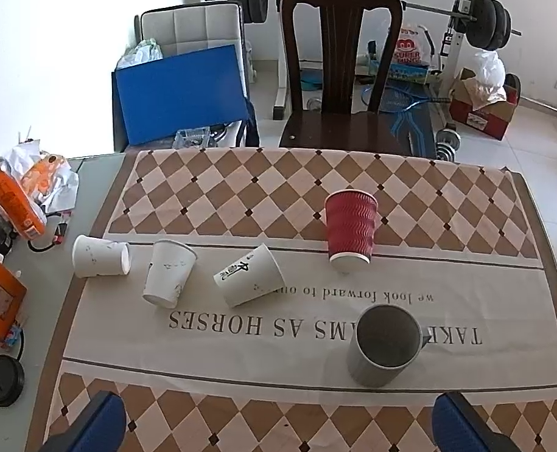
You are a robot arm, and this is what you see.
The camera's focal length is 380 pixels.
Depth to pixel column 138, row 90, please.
121.2cm, roughly.
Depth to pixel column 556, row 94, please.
219.7cm, roughly.
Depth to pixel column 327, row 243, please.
63.4cm, roughly.
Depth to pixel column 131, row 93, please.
120.7cm, roughly.
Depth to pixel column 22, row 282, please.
60.2cm, roughly.
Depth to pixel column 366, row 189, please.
71.3cm, roughly.
